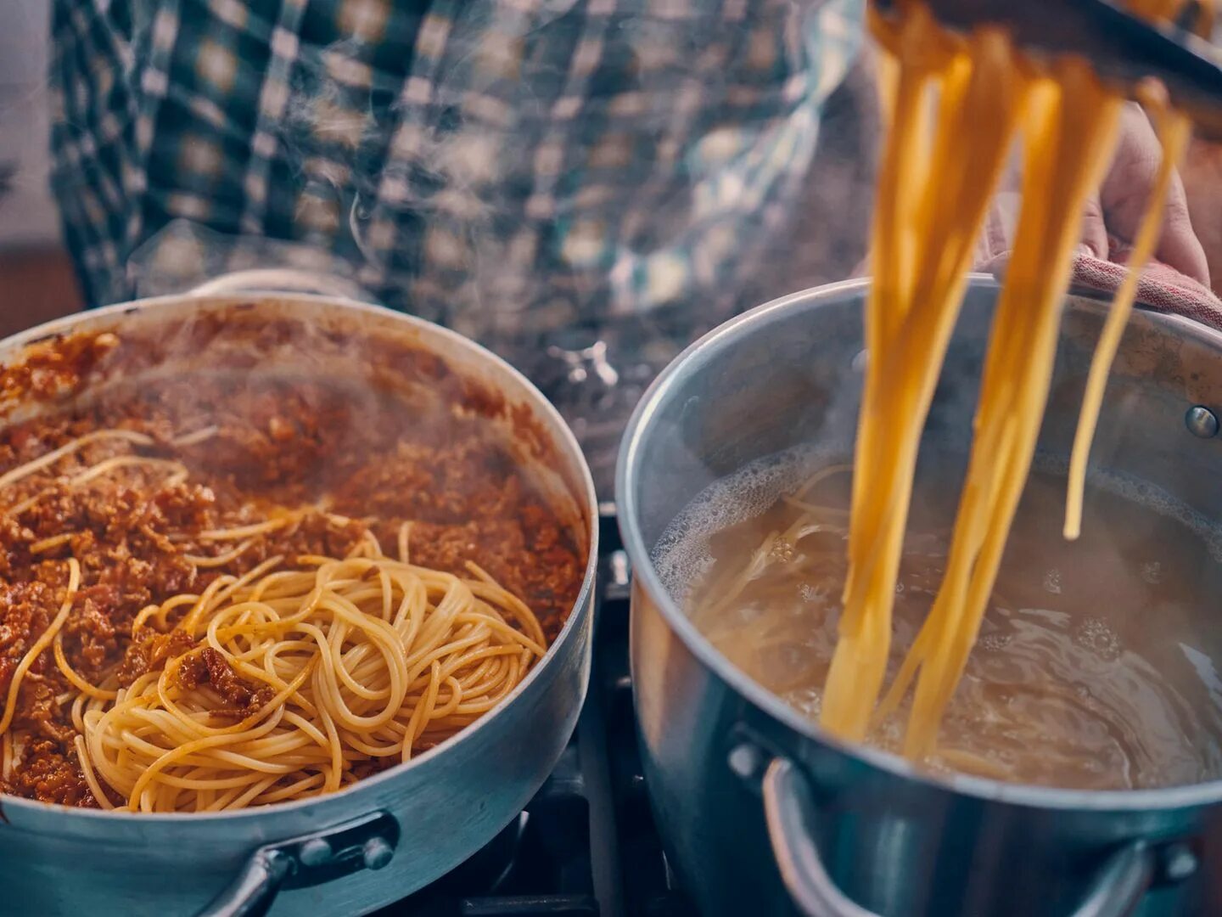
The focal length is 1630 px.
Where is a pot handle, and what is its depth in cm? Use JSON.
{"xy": [281, 283], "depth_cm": 83.4}
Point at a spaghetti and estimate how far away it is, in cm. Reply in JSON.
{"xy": [307, 680], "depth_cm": 68.9}
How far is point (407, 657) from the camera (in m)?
0.698
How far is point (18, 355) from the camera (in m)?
0.765
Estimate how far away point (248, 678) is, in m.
0.680
